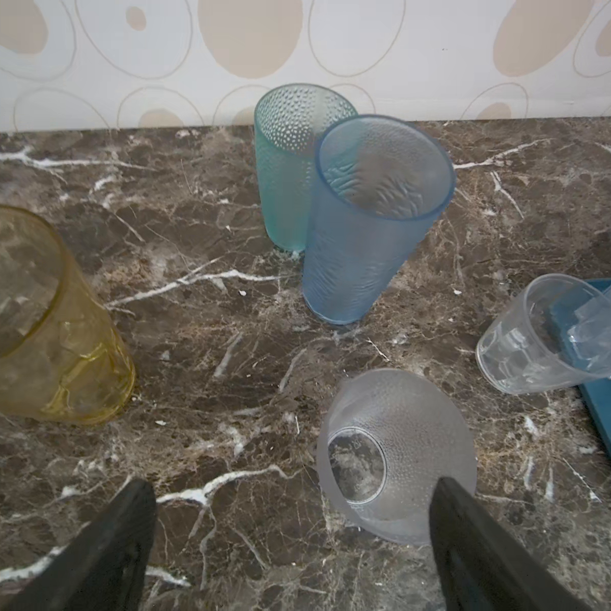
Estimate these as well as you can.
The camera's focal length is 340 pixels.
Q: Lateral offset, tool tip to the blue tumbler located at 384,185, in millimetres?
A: About 63 millimetres right, I think.
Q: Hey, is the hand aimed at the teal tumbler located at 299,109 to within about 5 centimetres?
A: No
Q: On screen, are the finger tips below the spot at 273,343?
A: Yes.
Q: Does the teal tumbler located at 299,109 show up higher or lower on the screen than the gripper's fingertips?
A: In the photo, the teal tumbler located at 299,109 appears higher than the gripper's fingertips.
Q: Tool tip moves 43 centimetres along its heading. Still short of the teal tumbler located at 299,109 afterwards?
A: No
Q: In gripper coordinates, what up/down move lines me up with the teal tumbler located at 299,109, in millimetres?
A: It's 94 millimetres up.
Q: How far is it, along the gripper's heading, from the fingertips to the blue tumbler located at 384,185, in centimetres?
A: 17.8 centimetres from the fingertips.
